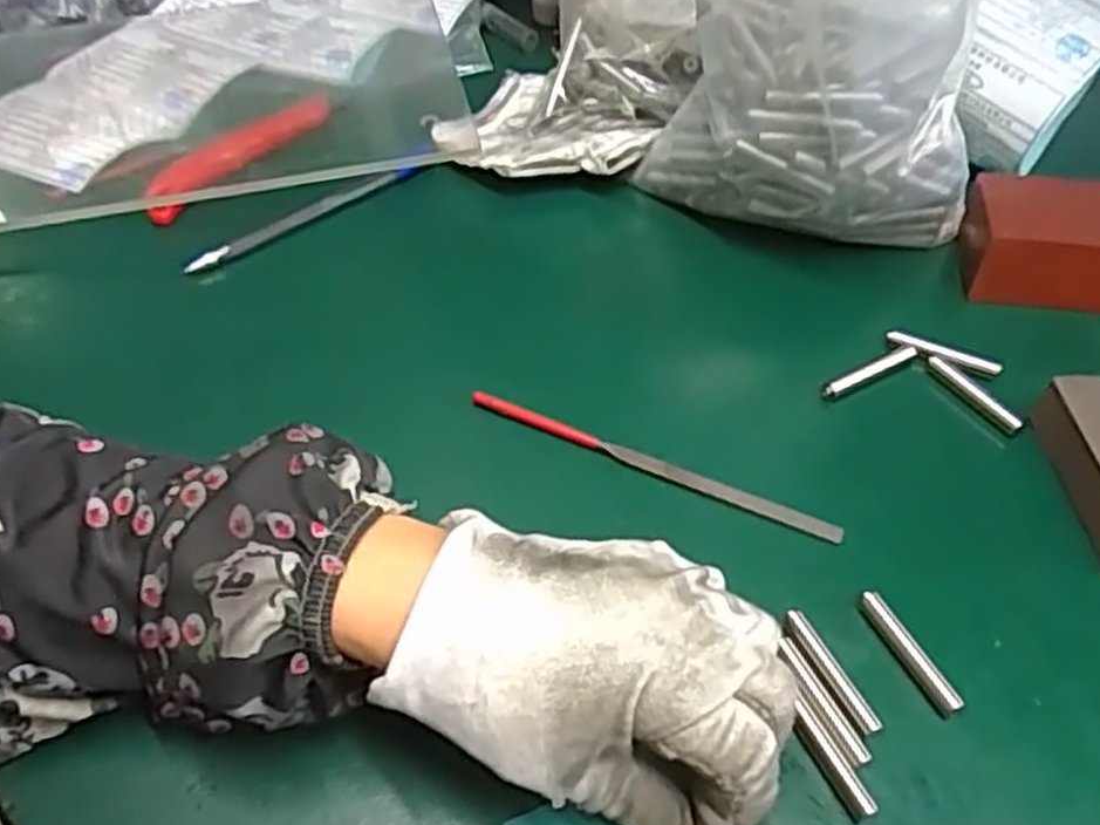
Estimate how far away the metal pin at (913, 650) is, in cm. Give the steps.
Endpoints: (862, 592), (956, 714)
Actual size ≈ 5.2 cm
Size in pixels = sqrt((956 - 862)^2 + (714 - 592)^2) = 154 px
Focal length ≈ 940 px
Distance = focal length * actual size / size in pixels = 940 * 5.2 / 154 = 31.7 cm
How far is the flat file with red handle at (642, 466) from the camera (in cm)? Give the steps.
Endpoints: (472, 397), (844, 539)
Actual size ≈ 15.7 cm
Size in pixels = sqrt((844 - 472)^2 + (539 - 397)^2) = 398 px
Distance = focal length * actual size / size in pixels = 940 * 15.7 / 398 = 37.1 cm
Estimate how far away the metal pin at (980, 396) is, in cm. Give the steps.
Endpoints: (927, 357), (1018, 432)
Actual size ≈ 4.9 cm
Size in pixels = sqrt((1018 - 927)^2 + (432 - 357)^2) = 118 px
Distance = focal length * actual size / size in pixels = 940 * 4.9 / 118 = 39.0 cm
